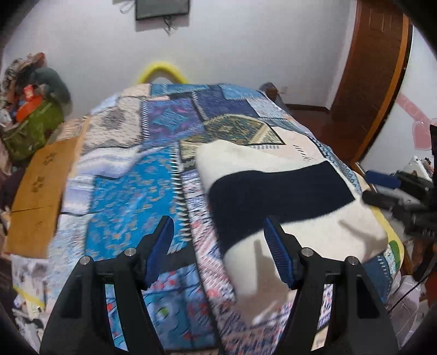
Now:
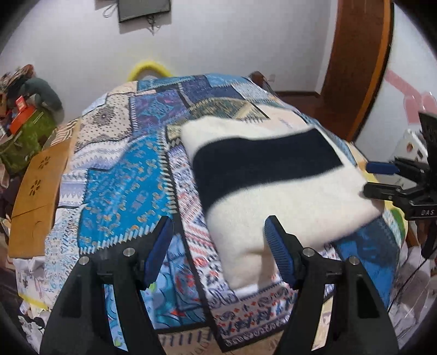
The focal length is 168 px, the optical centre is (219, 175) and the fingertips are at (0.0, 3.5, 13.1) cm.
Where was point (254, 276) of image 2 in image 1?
[263, 308]
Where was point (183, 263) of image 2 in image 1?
[196, 293]
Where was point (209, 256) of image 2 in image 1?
[222, 289]
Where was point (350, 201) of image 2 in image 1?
[356, 240]
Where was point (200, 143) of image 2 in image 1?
[216, 173]
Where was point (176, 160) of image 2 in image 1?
[190, 184]
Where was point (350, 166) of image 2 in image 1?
[359, 201]
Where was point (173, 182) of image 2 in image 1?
[187, 208]
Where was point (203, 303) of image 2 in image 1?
[214, 330]
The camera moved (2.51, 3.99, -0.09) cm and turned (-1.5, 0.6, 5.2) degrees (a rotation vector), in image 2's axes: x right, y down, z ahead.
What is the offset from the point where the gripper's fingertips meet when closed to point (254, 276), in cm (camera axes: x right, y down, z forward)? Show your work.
Same point in image 1: (263, 308)
Lens distortion: too large to triangulate
Depth by eye: about 13.1 cm
Right of the camera: about 3.2 cm
Down from the camera: about 9.2 cm
Offset = (right, down, depth) - fingertips = (3.2, 9.2, 13.1) - (0.0, 3.5, 13.1) = (3.2, 5.7, 0.0) cm
If I closed now, would that point be between the fingertips? no
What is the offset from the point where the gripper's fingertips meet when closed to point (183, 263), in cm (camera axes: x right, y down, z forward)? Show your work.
Same point in image 1: (196, 293)
Lens distortion: too large to triangulate
Depth by eye: about 17.2 cm
Right of the camera: about -4.2 cm
Down from the camera: about 10.2 cm
Offset = (right, down, depth) - fingertips = (-4.2, 10.2, 17.2) - (0.0, 3.5, 13.1) = (-4.2, 6.7, 4.1) cm
If I closed now, would that point be between the fingertips? no
